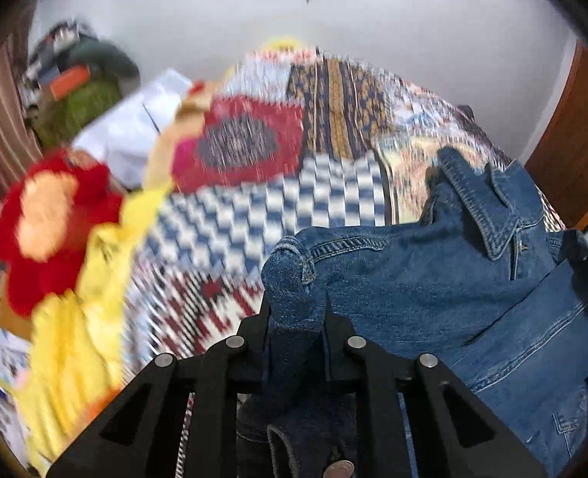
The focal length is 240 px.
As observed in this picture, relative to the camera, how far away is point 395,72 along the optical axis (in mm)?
997

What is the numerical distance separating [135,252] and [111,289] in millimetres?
44

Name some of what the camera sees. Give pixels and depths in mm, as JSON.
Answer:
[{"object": "denim jacket", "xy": [429, 281], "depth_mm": 140}]

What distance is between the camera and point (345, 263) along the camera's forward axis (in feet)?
0.399

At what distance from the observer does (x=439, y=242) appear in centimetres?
15.9

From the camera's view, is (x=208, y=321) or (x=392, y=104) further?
(x=392, y=104)

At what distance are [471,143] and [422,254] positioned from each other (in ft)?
0.980

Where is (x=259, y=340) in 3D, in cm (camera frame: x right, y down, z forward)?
(-1.3, 3.7, 7.9)

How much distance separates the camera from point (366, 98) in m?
0.359

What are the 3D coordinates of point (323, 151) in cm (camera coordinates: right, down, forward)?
(3.8, -11.3, 28.8)

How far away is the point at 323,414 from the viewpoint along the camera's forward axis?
0.074 metres

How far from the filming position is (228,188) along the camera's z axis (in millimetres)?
236

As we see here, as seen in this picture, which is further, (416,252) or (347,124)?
(347,124)

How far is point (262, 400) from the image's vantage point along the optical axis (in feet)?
0.250

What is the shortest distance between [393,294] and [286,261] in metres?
0.085

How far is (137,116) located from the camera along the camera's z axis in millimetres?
456

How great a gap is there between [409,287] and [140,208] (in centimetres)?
28.1

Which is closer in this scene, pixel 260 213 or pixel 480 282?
pixel 480 282
